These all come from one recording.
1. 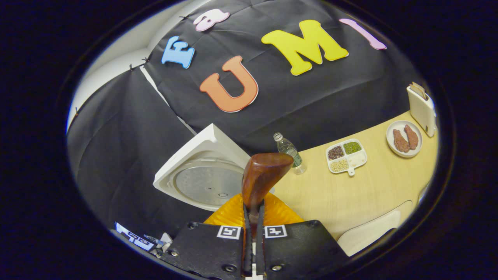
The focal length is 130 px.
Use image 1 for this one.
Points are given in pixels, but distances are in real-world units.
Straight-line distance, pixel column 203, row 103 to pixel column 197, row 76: 0.19 m.
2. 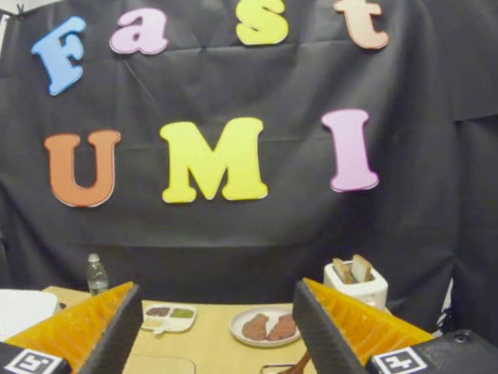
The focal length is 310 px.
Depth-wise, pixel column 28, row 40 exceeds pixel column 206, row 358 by 0.34 m.
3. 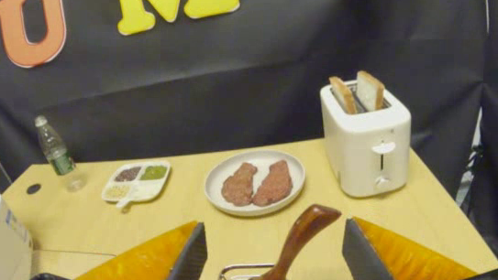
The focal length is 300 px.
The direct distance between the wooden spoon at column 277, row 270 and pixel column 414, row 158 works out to 0.41 m.
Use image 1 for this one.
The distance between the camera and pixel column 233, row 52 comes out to 0.48 m.
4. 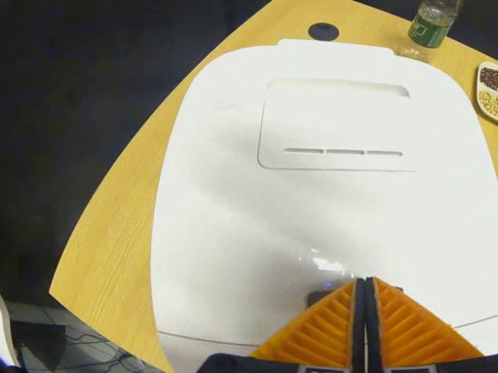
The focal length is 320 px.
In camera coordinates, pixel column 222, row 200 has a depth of 0.18 m.
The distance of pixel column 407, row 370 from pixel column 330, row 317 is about 0.05 m.
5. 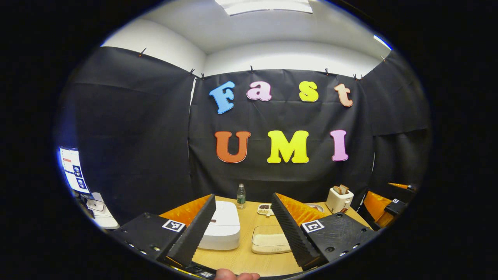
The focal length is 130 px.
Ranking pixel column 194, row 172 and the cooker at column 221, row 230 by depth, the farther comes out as pixel column 194, row 172.
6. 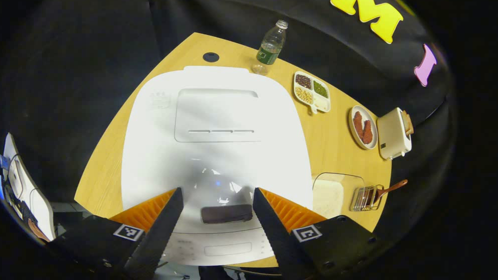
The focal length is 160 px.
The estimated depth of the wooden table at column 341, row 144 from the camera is 0.44 m.
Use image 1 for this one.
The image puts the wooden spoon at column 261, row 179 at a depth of 0.08 m.
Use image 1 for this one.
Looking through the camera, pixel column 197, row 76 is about 0.56 m away.
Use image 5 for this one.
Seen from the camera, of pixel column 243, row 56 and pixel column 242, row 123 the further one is pixel column 243, row 56.
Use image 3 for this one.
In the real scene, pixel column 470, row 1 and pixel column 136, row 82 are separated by 1.04 m, point to point.
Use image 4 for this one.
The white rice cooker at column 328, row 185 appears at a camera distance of 0.17 m.
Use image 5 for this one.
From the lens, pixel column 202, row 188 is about 1.02 m away.
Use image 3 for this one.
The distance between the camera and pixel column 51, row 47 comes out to 0.72 m.
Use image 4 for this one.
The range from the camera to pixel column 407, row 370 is 0.06 m.
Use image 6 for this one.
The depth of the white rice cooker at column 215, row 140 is 0.17 m.
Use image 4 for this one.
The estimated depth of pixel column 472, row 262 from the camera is 0.14 m.
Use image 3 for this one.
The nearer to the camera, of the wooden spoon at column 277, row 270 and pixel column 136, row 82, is the wooden spoon at column 277, row 270.
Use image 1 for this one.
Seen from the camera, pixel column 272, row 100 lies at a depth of 0.59 m.
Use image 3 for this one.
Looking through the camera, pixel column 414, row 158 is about 0.53 m away.
